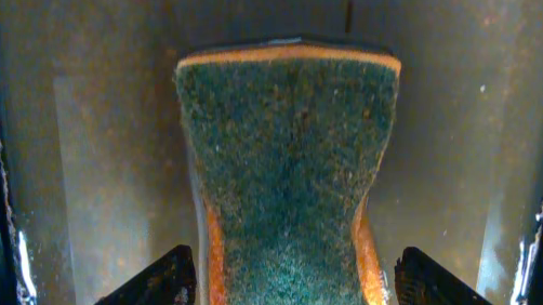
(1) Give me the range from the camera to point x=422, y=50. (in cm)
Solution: 10.1 centimeters
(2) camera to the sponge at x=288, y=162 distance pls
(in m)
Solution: 0.082 meters
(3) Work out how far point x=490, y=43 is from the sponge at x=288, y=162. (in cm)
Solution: 7.4 centimeters
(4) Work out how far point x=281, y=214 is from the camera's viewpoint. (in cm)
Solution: 8.5 centimeters
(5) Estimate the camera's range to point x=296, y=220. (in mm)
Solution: 85 millimeters
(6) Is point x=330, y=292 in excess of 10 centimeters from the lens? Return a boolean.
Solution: False
